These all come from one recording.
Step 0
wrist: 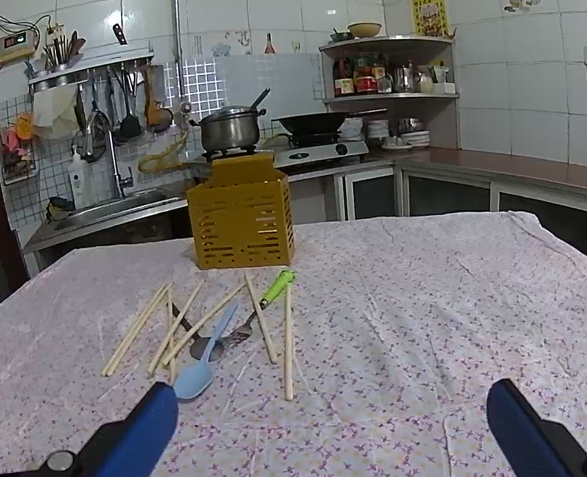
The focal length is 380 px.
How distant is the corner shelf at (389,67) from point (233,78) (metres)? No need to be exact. 0.9 m.
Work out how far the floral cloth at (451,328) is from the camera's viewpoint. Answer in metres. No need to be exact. 0.4 m.
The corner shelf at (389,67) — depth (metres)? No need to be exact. 2.0 m.
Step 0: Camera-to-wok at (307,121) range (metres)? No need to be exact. 1.6 m.
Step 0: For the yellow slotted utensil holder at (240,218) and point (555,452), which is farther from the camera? The yellow slotted utensil holder at (240,218).
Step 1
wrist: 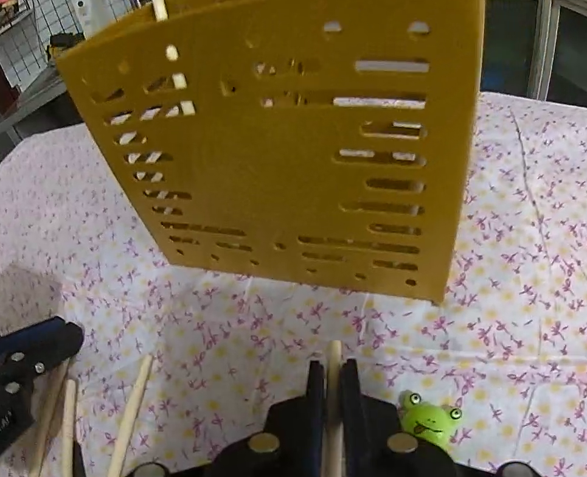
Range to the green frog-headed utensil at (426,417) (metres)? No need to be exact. 0.1 m.
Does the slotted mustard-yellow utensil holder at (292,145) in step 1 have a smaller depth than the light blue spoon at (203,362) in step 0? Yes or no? Yes.
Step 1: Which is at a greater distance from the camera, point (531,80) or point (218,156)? Point (531,80).
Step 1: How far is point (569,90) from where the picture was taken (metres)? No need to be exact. 0.9 m.
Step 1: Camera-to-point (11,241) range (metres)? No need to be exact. 0.3 m.
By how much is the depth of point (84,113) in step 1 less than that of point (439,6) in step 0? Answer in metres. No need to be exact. 1.6 m.
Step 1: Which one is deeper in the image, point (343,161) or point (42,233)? Point (42,233).
